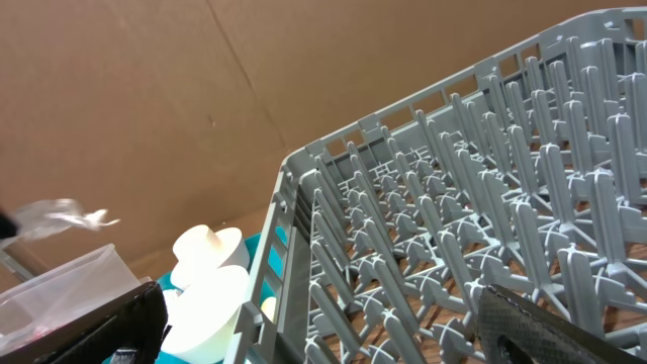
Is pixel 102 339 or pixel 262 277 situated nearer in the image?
pixel 102 339

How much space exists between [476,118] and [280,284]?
0.33m

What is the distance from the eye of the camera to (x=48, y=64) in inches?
22.96

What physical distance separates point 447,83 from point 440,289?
335 millimetres

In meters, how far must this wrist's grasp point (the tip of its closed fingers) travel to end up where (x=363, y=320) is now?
0.25

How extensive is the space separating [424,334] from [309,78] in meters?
0.43

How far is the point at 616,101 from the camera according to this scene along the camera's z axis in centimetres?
37.0

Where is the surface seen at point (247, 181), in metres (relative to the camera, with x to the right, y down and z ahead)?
(-0.151, 0.002, 0.675)

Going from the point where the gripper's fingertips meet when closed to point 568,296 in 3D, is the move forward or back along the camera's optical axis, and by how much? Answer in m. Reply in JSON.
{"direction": "forward", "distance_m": 0.111}

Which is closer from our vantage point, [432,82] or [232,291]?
[232,291]

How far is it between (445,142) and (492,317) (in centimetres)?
34.5

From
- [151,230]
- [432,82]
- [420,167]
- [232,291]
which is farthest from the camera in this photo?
[151,230]

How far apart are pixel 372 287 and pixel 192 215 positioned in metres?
0.52

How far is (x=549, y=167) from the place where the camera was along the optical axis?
0.26 meters

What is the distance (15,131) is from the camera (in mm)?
659

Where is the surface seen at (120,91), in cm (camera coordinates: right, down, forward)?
(-36.7, -16.4, 59.9)

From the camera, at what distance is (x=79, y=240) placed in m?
0.80

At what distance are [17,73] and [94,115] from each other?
142mm

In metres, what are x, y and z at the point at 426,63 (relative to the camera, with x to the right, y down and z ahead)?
(0.174, -0.194, 0.538)

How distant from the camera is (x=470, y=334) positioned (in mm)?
252

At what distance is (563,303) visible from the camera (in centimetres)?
23.8

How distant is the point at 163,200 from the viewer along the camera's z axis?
71.7 centimetres

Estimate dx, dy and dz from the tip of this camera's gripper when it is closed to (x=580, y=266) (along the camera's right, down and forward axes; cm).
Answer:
(15.9, 1.8, 10.4)

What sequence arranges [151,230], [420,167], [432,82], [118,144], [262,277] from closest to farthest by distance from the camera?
[262,277] → [420,167] → [432,82] → [118,144] → [151,230]

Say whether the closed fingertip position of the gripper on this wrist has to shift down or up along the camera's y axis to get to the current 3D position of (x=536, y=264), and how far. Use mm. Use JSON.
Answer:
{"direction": "down", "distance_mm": 28}

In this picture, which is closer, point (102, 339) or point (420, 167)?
point (102, 339)

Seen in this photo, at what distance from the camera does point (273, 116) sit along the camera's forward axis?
60.2 cm
